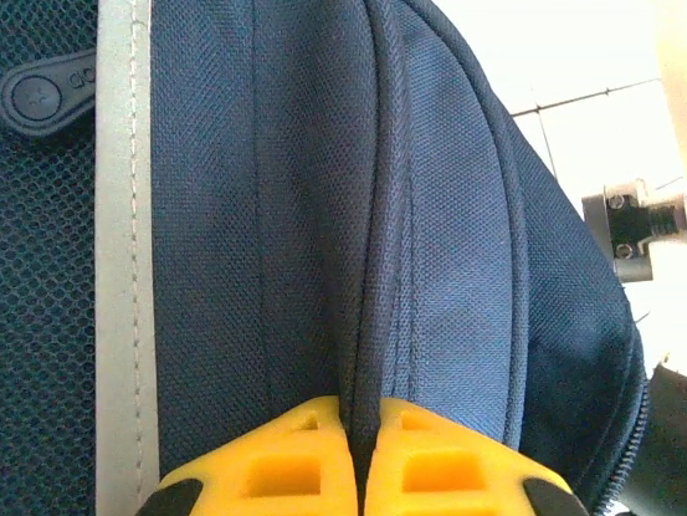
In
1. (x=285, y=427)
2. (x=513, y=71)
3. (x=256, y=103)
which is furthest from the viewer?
(x=513, y=71)

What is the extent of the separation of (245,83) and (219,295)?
0.150 ft

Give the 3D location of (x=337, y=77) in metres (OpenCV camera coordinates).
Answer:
(-0.001, -0.035, 0.095)

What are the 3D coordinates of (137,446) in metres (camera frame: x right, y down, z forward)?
(-0.037, 0.034, 0.089)

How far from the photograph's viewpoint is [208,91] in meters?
0.103

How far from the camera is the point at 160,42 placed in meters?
0.100

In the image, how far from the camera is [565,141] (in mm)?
393

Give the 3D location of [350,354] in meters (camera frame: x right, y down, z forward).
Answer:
(0.001, 0.016, 0.084)

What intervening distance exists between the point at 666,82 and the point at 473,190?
49.7 centimetres

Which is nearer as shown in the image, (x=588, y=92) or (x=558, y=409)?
(x=558, y=409)

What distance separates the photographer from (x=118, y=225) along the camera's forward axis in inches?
3.65

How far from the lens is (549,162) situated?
0.382 meters

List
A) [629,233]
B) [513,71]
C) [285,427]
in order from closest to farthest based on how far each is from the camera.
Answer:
[285,427] → [629,233] → [513,71]

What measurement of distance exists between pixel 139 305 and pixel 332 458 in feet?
0.156

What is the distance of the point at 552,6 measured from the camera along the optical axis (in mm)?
395

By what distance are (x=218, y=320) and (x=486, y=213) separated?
6.2 cm

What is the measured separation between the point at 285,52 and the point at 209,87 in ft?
0.058

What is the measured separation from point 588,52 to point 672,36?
5.21 inches

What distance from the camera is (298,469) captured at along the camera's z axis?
72mm

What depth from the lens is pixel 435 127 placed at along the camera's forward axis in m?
0.104

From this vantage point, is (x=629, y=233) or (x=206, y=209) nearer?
(x=206, y=209)

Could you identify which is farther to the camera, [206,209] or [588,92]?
[588,92]

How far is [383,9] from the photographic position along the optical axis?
9.6 centimetres
